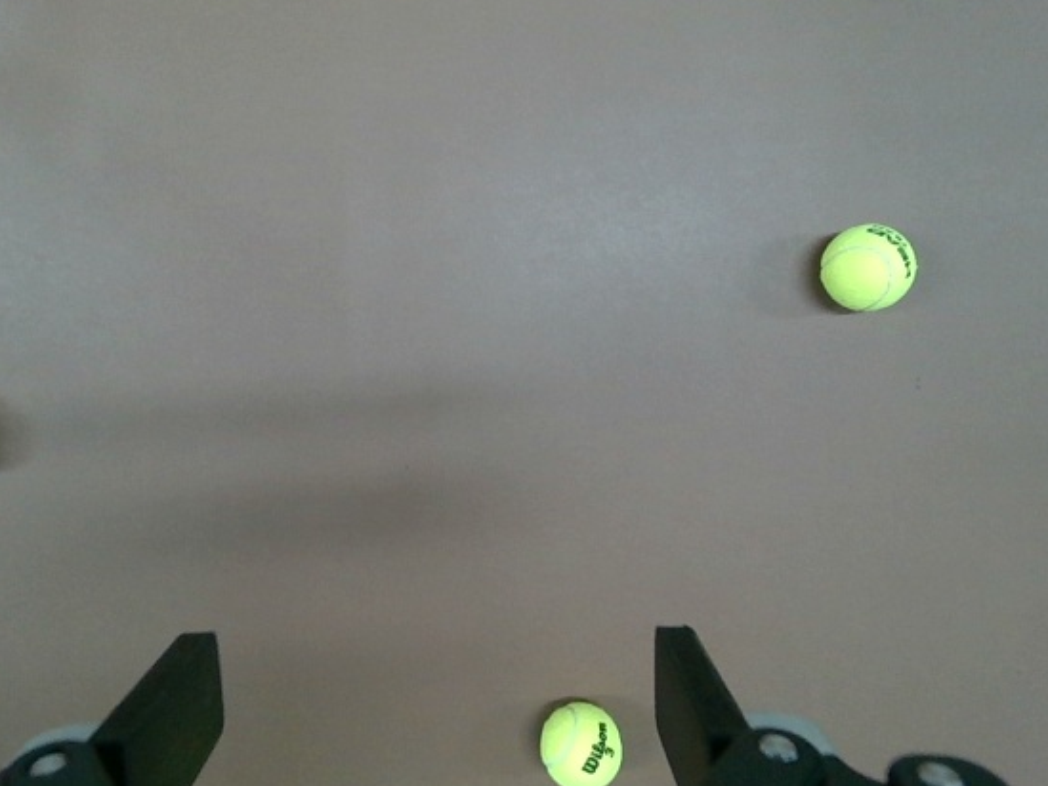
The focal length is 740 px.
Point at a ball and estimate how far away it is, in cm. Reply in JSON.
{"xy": [867, 273], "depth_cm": 54.6}
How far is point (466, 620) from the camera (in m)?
0.639
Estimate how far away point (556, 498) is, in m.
0.626
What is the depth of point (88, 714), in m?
0.654
